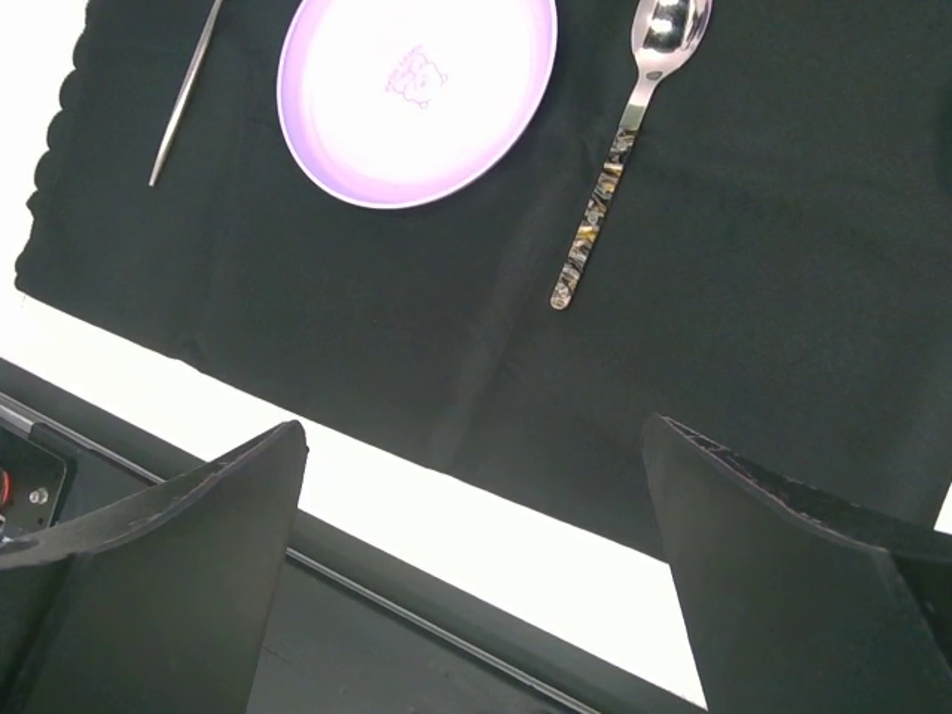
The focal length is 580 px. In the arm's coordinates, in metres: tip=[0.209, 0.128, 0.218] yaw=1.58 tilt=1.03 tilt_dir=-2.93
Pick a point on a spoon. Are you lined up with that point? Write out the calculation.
Spoon: pixel (670, 29)
Spot straight below the gripper: (588, 430)
Error right in the picture ≈ 0.057 m
Error up in the picture ≈ 0.229 m
Picture right, in the arm's axes = (cos(yaw), sin(yaw)) = (cos(1.58), sin(1.58)) = (-0.009, 1.000)
Picture up, in the arm's axes = (-sin(yaw), cos(yaw)) = (-1.000, -0.009)
Move = error right * picture right + error up * picture up = 0.057 * (-0.009, 1.000) + 0.229 * (-1.000, -0.009) = (-0.230, 0.055) m
Target = tip + move = (0.209, 0.128) + (-0.230, 0.055) = (-0.021, 0.183) m
Length of the move = sqrt((-0.230)^2 + 0.055^2) = 0.236 m
Lined up (within 0.02 m)? 0.236 >= 0.02, so no
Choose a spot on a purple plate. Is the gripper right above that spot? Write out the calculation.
Purple plate: pixel (405, 95)
Spot straight below the gripper: (588, 430)
Error right in the picture ≈ -0.117 m
Error up in the picture ≈ 0.229 m
Picture right, in the arm's axes = (cos(yaw), sin(yaw)) = (cos(1.58), sin(1.58)) = (-0.009, 1.000)
Picture up, in the arm's axes = (-sin(yaw), cos(yaw)) = (-1.000, -0.009)
Move = error right * picture right + error up * picture up = -0.117 * (-0.009, 1.000) + 0.229 * (-1.000, -0.009) = (-0.228, -0.119) m
Target = tip + move = (0.209, 0.128) + (-0.228, -0.119) = (-0.019, 0.009) m
Length of the move = sqrt((-0.228)^2 + (-0.119)^2) = 0.257 m
Lined up (within 0.02 m)? 0.257 >= 0.02, so no
